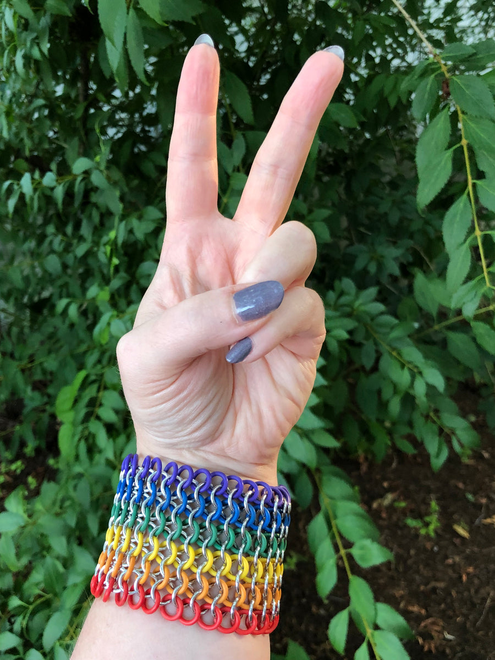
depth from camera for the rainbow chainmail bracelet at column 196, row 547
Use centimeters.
Roughly 20.8 cm from the viewpoint.
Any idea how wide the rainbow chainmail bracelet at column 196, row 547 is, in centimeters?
That'd be about 6.1 cm.
